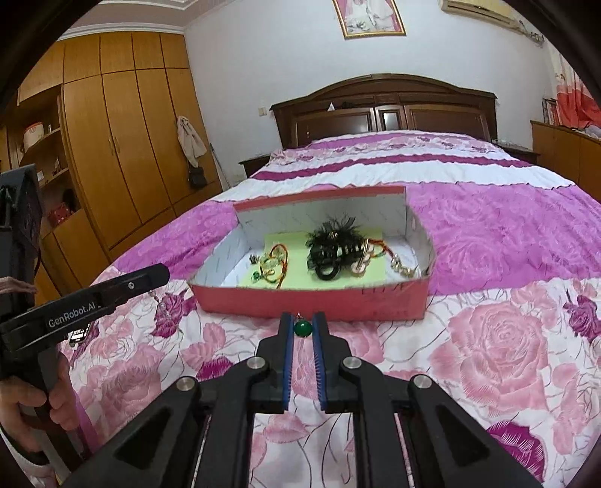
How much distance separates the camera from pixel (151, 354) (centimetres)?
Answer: around 22.0 centimetres
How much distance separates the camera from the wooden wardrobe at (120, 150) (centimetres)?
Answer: around 126.8 centimetres
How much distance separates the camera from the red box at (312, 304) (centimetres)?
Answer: around 21.4 centimetres
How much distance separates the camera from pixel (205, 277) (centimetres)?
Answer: around 29.5 centimetres
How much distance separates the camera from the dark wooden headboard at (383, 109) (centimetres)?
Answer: around 149.1 centimetres
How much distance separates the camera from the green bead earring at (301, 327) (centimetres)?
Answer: around 11.9 centimetres
